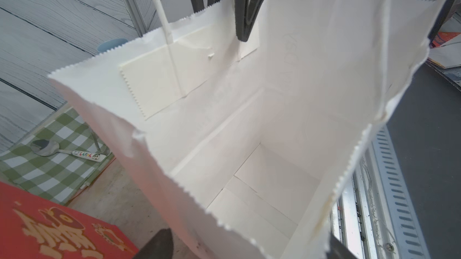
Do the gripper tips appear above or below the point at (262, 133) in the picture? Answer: below
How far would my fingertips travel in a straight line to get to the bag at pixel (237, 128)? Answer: 7.0 inches
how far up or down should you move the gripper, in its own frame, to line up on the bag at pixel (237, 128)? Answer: 1.2 inches down
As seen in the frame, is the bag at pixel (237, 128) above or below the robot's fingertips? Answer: above
